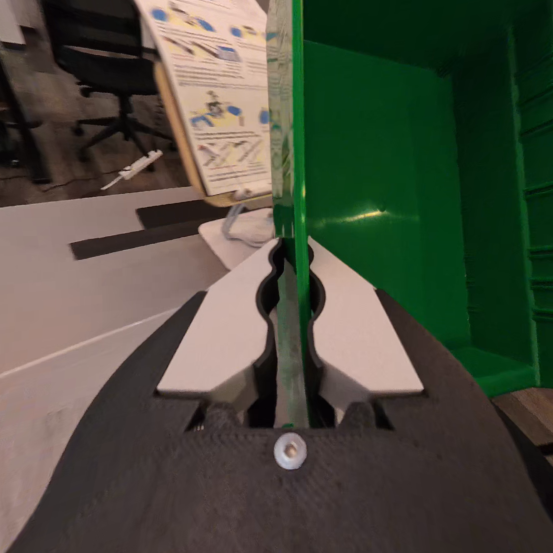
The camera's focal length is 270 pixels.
<question>quick q: point (183, 392) farther from cam than the green drawer at (403, 162)?</question>
<answer>No</answer>
<question>What is the distance between the green drawer at (403, 162) and point (515, 335), measured point to point (centimetres)? Say it as you would aloud.</question>
<answer>Sixteen centimetres</answer>
<question>From this vantage point, how far off is point (408, 232) (centimetres)? Say it as you would aloud.</question>
<answer>Twenty-one centimetres</answer>
